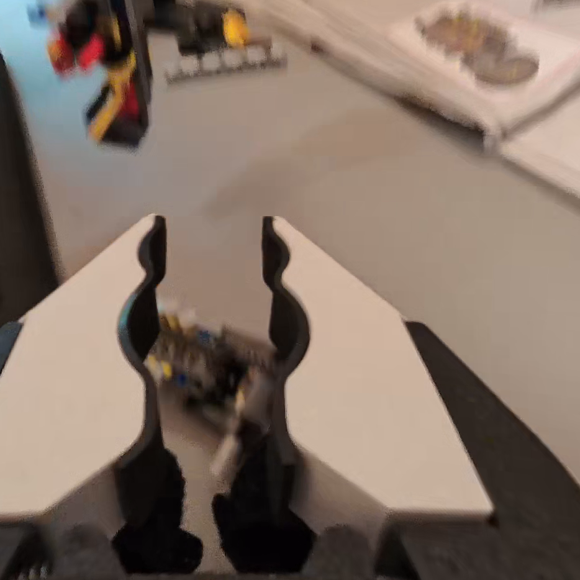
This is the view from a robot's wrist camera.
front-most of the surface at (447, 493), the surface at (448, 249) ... The surface at (447, 493)
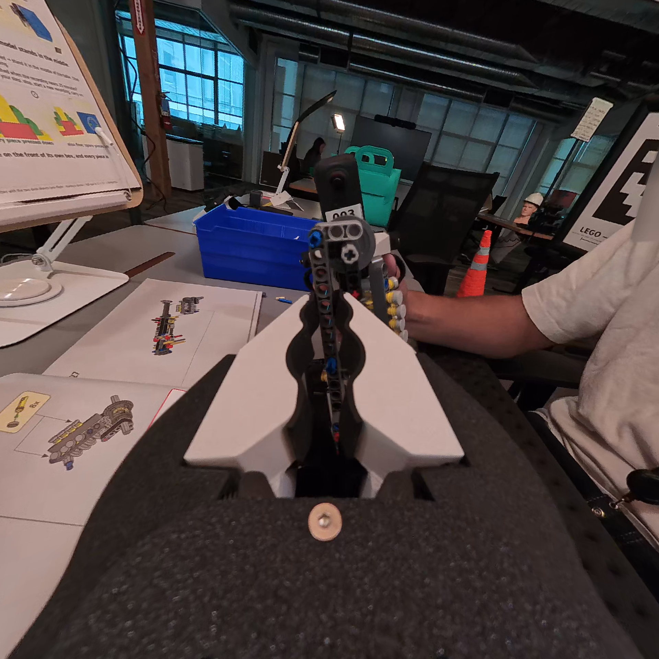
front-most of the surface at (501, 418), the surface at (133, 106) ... The surface at (501, 418)
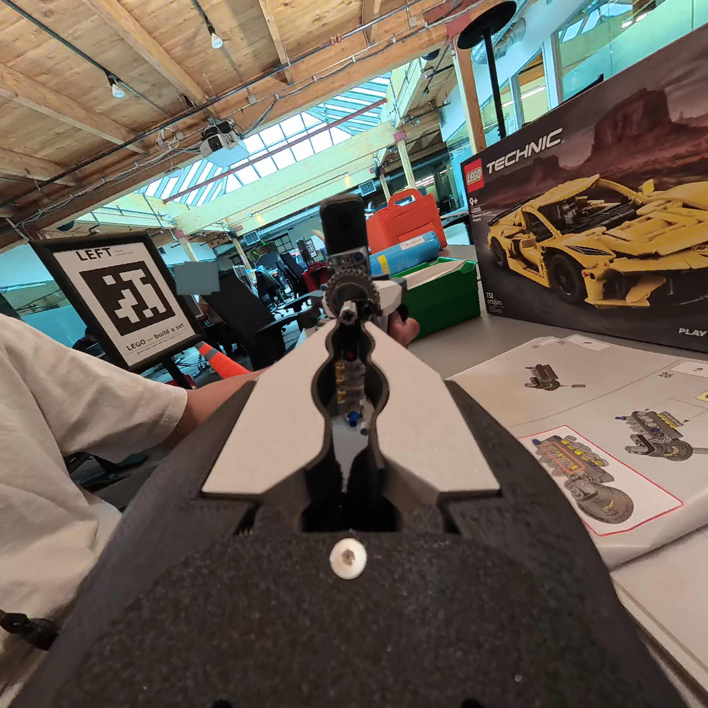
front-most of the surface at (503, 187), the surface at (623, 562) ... The surface at (623, 562)
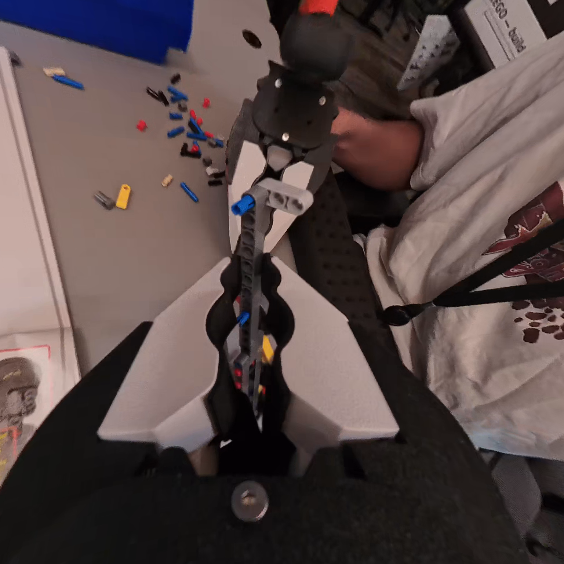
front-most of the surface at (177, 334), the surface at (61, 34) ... The surface at (177, 334)
